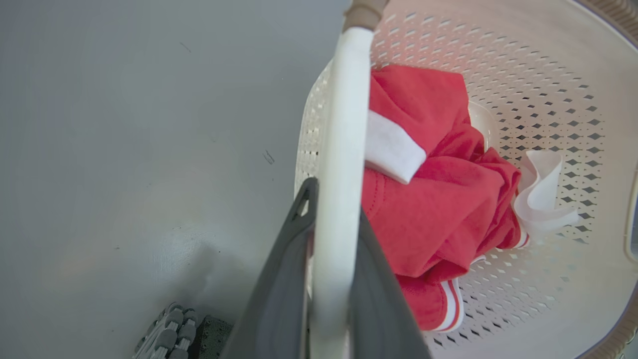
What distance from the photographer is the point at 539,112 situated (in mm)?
225

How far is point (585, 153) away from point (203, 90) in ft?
1.15

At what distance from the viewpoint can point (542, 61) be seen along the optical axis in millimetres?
183

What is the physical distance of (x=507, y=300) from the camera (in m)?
0.21

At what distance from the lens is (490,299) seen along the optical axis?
21.3 cm

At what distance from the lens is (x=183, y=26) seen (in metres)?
0.21

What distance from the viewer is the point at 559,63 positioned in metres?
0.18

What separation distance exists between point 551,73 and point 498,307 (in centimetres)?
20.6

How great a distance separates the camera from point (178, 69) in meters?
0.20

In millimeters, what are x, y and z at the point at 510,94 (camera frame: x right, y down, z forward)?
(184, -73, 226)

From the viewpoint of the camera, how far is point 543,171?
0.685 ft

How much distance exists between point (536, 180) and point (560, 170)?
0.152 feet

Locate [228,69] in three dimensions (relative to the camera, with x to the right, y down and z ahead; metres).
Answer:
(-0.080, -0.091, 0.215)

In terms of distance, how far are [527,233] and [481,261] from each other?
1.94 inches

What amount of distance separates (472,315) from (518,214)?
0.315ft

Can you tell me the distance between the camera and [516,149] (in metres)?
0.25

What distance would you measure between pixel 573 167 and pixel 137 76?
15.57 inches

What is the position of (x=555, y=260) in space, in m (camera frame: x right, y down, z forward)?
(0.228, 0.086, 0.220)
